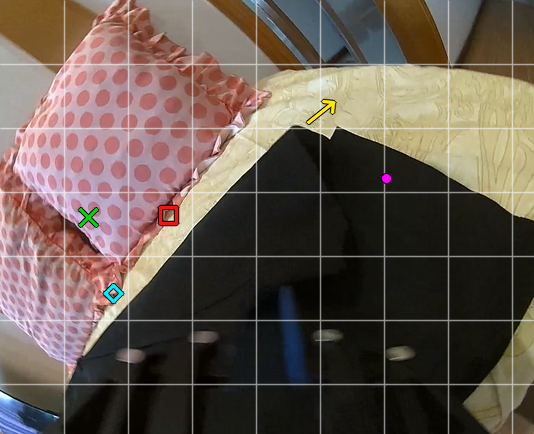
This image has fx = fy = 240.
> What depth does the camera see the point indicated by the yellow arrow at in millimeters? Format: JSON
{"estimate_mm": 225}
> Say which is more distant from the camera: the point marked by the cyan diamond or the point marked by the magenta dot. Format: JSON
{"estimate": "point marked by the cyan diamond"}
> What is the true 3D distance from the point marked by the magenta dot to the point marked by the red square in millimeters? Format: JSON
{"estimate_mm": 338}
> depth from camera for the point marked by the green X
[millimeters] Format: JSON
{"estimate_mm": 349}
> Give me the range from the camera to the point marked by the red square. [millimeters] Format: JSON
{"estimate_mm": 374}
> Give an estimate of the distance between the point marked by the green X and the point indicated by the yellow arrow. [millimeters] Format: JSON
{"estimate_mm": 427}
